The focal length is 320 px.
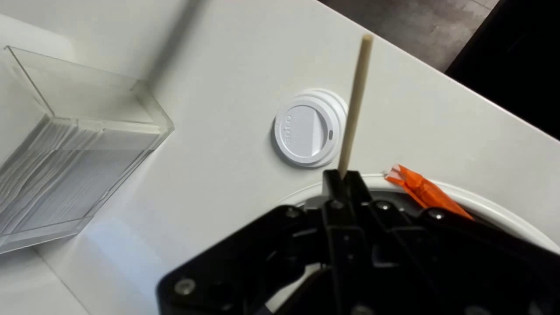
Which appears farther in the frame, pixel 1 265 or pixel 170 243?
pixel 1 265

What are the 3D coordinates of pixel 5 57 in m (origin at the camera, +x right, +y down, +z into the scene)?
(-0.267, -0.098, 0.310)

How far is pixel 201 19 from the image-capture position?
44.1 cm

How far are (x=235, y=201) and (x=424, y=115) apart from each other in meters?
0.255

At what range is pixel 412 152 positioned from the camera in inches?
14.04

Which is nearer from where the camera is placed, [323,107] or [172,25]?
[323,107]

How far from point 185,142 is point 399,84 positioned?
0.292 metres

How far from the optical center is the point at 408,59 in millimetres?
358

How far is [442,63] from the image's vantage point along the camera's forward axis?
3.710ft

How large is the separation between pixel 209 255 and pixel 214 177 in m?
0.352

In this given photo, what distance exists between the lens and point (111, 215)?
50.2 centimetres

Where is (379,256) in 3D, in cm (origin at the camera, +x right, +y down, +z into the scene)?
(3.4, 3.4, 11.3)

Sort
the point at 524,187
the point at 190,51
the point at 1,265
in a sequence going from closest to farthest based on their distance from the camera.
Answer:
the point at 524,187, the point at 190,51, the point at 1,265

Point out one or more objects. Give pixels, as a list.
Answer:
- chopstick [355, 105]

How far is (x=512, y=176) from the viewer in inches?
12.81

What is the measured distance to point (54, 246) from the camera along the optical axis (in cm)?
54.5

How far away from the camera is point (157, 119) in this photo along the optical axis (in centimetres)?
45.7

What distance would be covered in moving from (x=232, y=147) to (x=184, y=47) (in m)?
0.159
